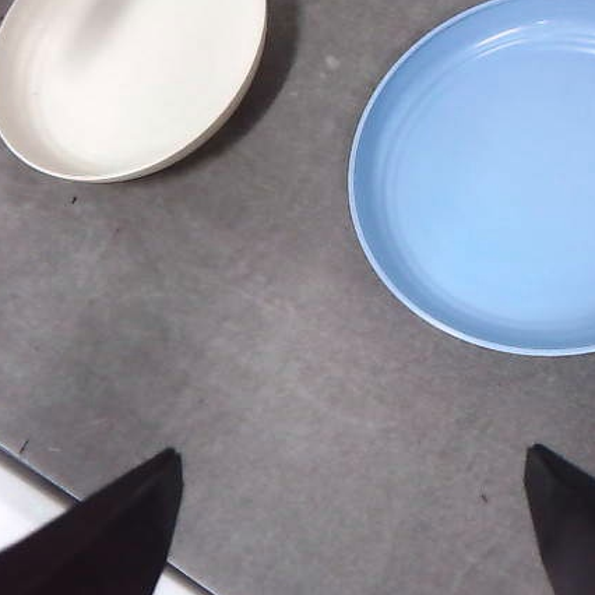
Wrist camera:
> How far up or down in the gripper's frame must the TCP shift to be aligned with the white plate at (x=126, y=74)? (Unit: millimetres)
70 millimetres up.
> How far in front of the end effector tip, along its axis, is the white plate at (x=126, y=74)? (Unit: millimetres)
357 millimetres.
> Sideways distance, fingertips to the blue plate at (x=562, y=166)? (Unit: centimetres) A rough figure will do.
11 centimetres to the right.
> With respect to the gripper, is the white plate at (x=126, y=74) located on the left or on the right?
Left.
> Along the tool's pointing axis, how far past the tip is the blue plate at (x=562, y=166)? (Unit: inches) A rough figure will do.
9 inches.
